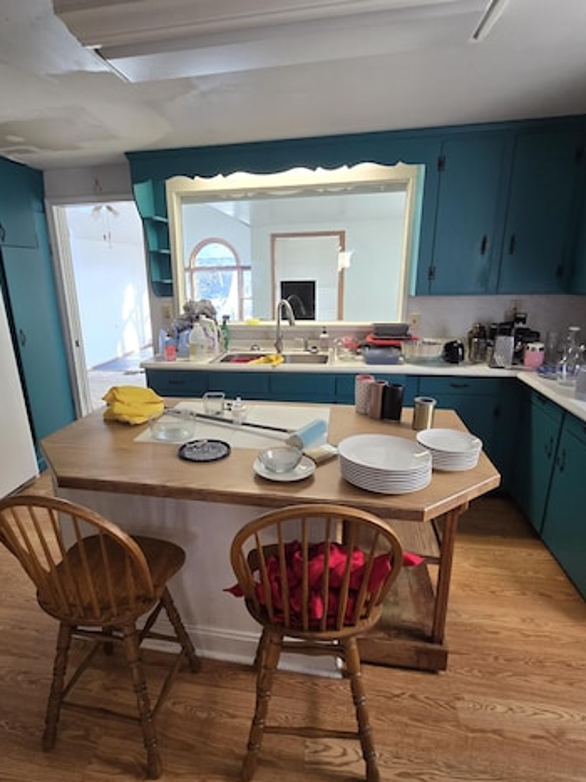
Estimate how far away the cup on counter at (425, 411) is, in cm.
166.5
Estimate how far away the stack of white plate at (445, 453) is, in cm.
144.7
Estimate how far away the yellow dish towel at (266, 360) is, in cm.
308.0
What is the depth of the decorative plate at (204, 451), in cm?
154.0
